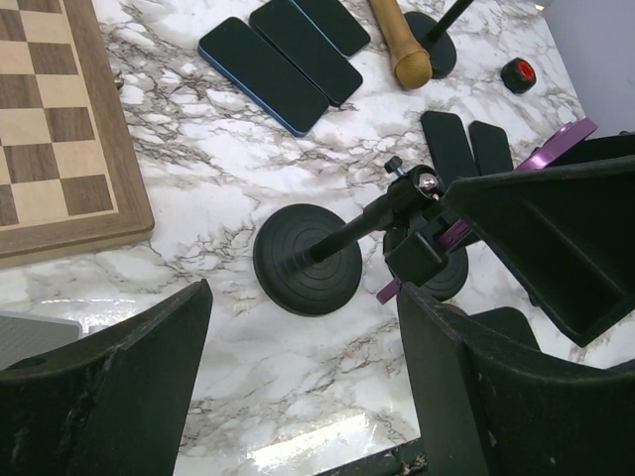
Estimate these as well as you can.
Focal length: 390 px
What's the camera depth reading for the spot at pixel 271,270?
About 35.1 cm.
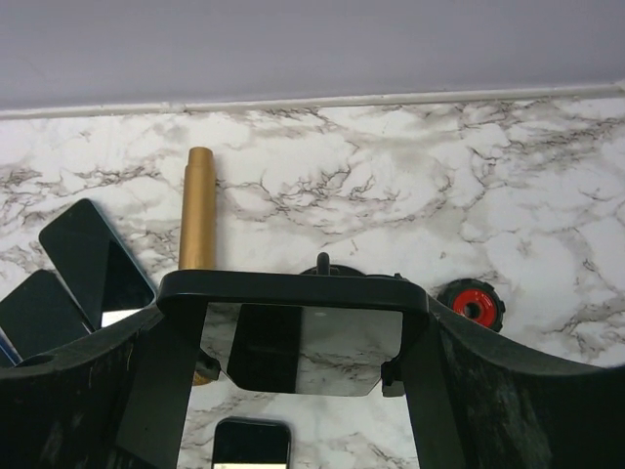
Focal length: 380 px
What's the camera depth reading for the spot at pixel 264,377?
About 16.8 cm.
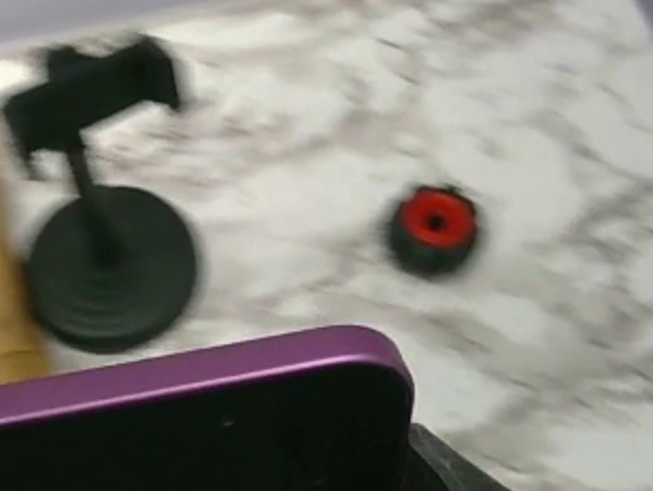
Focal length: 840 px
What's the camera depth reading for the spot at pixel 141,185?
About 54.6 cm.
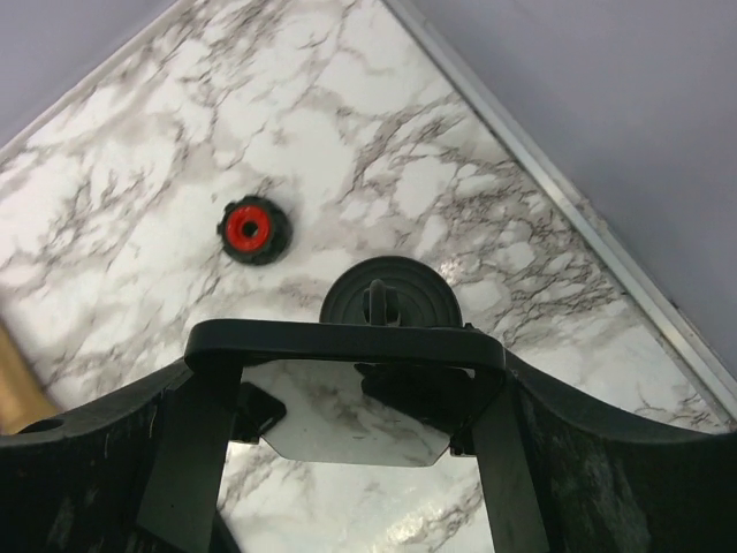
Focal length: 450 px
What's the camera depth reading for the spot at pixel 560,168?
About 37.7 cm.
